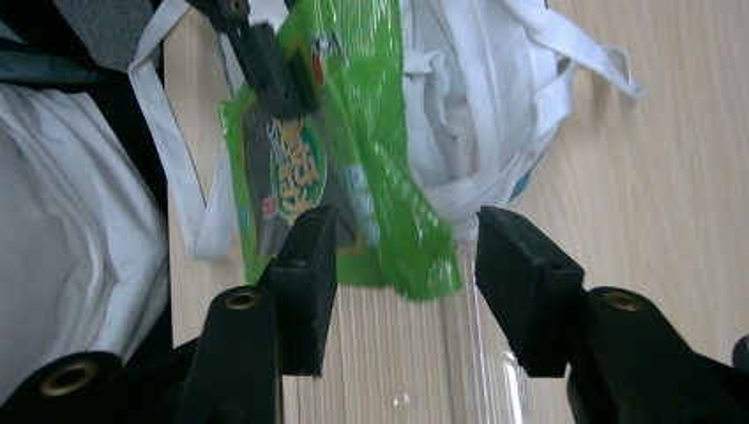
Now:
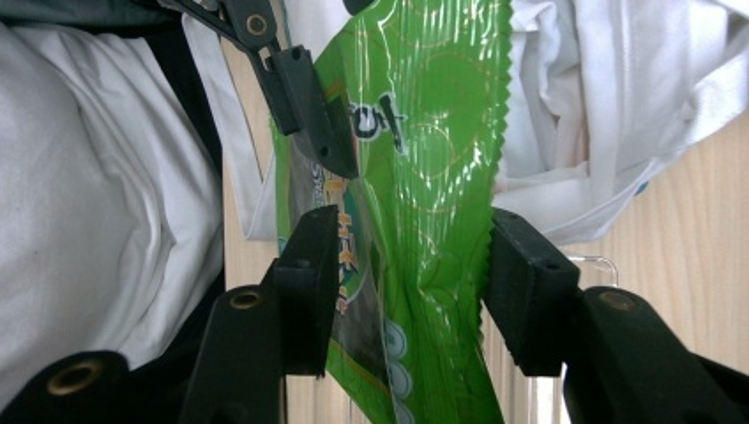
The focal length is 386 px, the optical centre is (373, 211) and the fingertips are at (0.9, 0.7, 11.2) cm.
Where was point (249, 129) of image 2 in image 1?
[193, 164]
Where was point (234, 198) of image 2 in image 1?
[180, 226]
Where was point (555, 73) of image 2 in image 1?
[450, 104]
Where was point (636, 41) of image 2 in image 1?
[500, 75]
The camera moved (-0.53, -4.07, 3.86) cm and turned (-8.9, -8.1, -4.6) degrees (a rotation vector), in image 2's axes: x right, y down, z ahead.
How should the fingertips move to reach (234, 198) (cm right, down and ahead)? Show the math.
Same point in image 1: (180, 226)
Lens distortion: small
Without the rotation = (180, 226) rotated by (8.9, 8.1, 4.6) degrees = (245, 154)
Disparity in y = 154 - 198 = -44 px
Pixels from centre = 154 - 211 = -57 px
Depth = (focal length × move down - pixels from centre × move ahead) / disparity = (386 × (-4.07) - (-57) × 3.86) / (-44) = (-1571.02 - (-220.02)) / (-44) = -1351 / (-44) = 30.7 cm
Right of the camera = (x - centre x) × depth / focal length = (234 - 373) × 30.7 / 386 = -11.1 cm
Down from the camera = (y - centre y) × depth / focal length = (198 - 211) × 30.7 / 386 = -1.0 cm
From the fingertips = (right, down, depth) - fingertips = (-11.1, -1.0, 30.7) - (0.9, 0.7, 11.2) = (-12.0, -1.7, 19.5) cm
If I closed now, would that point be between the fingertips? no
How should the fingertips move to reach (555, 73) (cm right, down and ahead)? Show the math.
Same point in image 1: (450, 104)
Lens distortion: small
Without the rotation = (450, 104) rotated by (8.9, 8.1, 4.6) degrees = (527, 39)
Disparity in y = 39 - 73 = -34 px
Pixels from centre = 39 - 211 = -172 px
Depth = (focal length × move down - pixels from centre × move ahead) / disparity = (386 × (-4.07) - (-172) × 3.86) / (-34) = (-1571.02 - (-663.92)) / (-34) = -907.1 / (-34) = 26.7 cm
Right of the camera ≈ 12.7 cm
Down from the camera ≈ -9.6 cm
From the fingertips = (right, down, depth) - fingertips = (12.7, -9.6, 26.7) - (0.9, 0.7, 11.2) = (11.8, -10.3, 15.5) cm
If I closed now, would that point be between the fingertips? no
